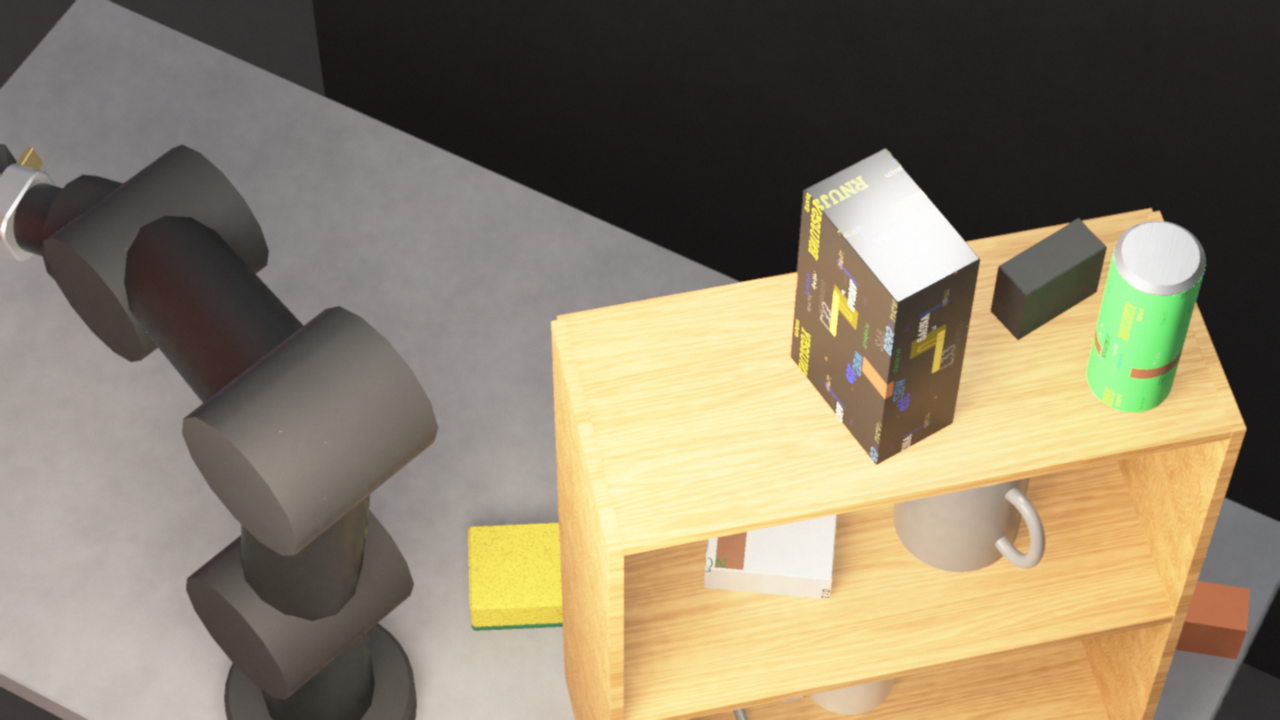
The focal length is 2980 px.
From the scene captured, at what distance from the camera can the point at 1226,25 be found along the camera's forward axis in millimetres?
2442

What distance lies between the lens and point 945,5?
102.37 inches

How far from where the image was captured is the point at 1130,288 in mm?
1724

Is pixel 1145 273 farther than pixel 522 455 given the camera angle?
No

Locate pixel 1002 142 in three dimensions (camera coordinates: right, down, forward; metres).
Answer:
(0.329, -0.197, 2.705)

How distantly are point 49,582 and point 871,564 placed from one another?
67.0cm

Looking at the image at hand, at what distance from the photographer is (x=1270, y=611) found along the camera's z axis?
10.073ft

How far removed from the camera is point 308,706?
2.147 meters

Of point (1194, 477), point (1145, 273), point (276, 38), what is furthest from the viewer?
point (276, 38)

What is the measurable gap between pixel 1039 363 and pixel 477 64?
1.296 meters

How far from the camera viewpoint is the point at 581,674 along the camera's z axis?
211.0 centimetres

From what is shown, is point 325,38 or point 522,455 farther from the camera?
point 325,38

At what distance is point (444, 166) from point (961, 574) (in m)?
0.701

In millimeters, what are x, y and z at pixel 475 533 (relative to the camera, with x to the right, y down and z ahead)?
(-126, 133, 2286)

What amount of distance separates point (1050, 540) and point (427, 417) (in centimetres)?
46.8

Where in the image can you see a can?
[1145, 316]

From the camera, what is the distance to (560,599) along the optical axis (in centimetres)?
225.4

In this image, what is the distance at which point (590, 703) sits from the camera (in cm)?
208.1
